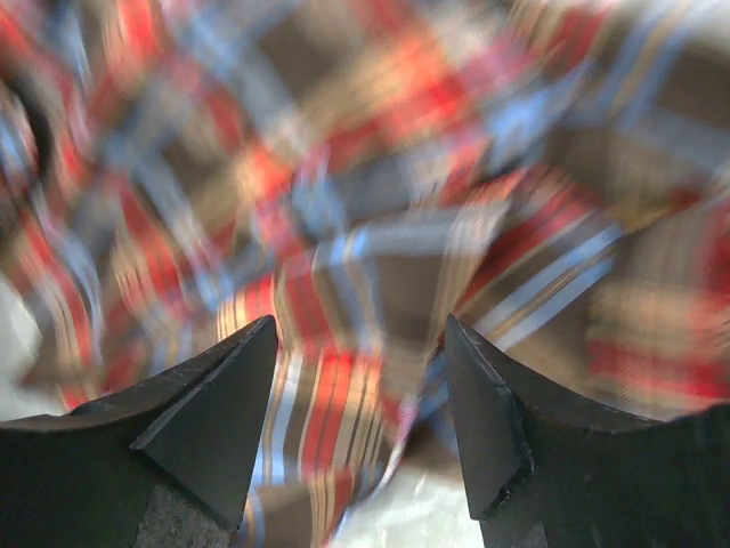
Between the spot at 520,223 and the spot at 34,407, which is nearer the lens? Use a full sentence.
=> Comparing the spot at 34,407 and the spot at 520,223, the smaller distance from the camera belongs to the spot at 520,223.
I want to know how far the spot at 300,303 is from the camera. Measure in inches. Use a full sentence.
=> The spot at 300,303 appears at a camera distance of 11.4 in.
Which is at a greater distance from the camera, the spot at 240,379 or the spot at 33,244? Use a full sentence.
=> In this photo, of the spot at 240,379 and the spot at 33,244, the more distant one is the spot at 33,244.
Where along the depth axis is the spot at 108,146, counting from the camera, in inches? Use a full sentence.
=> Along the camera's viewing axis, the spot at 108,146 is 13.2 in out.
